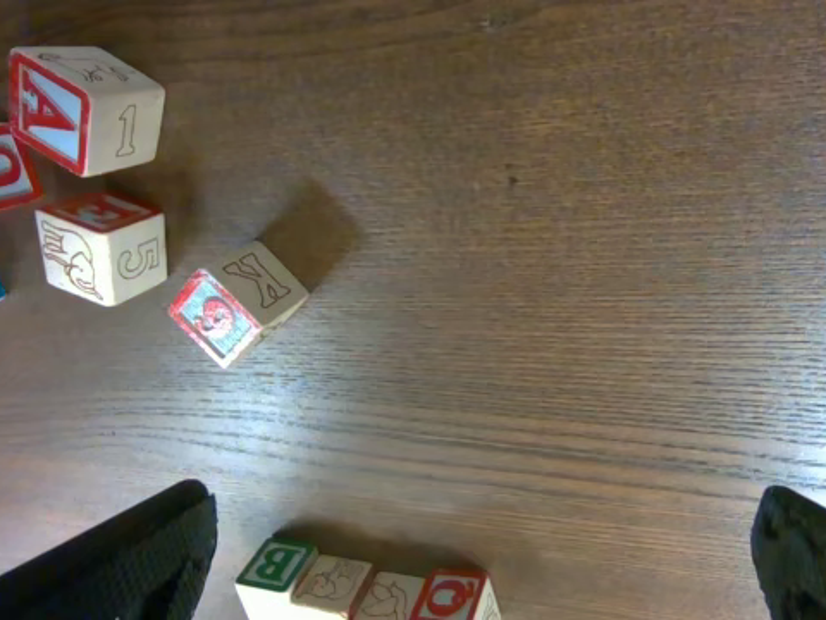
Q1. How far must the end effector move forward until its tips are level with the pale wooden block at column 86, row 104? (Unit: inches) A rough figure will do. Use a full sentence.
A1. The forward distance from the fingertips along the approach axis to the pale wooden block at column 86, row 104 is 4 inches.

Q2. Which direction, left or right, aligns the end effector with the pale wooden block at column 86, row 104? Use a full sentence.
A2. In this image, the pale wooden block at column 86, row 104 sits on the gripper's left.

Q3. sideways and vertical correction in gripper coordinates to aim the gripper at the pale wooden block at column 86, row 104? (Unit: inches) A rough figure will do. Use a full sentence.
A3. The alignment correction needed for the pale wooden block at column 86, row 104 in the end effector's frame is 5 inches to the left and 2 inches up.

